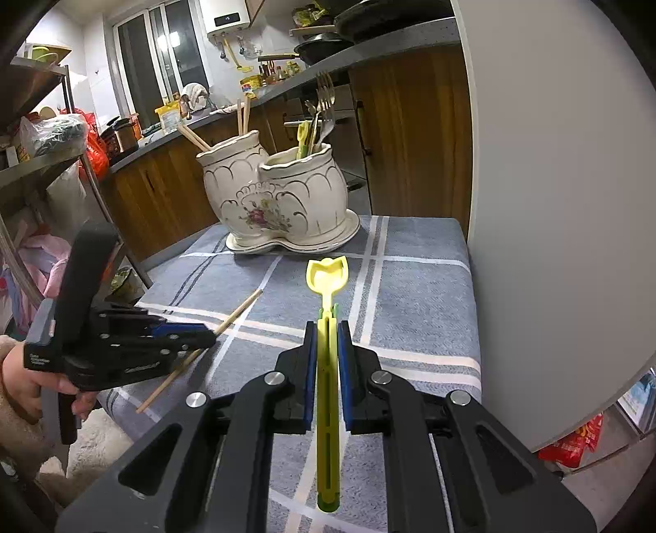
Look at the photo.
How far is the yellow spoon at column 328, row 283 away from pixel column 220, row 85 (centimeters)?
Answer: 214.3 cm
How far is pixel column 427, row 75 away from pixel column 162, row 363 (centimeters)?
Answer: 52.1 cm
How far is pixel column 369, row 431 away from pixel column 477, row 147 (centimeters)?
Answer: 28.2 cm
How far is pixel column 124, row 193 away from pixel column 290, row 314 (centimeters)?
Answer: 162.7 cm
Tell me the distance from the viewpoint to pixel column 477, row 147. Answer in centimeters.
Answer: 21.6 cm
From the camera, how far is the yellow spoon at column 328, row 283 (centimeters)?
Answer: 14.7 cm
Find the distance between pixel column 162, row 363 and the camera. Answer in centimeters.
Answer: 14.4 cm
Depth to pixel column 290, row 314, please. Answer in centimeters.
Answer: 23.6 cm
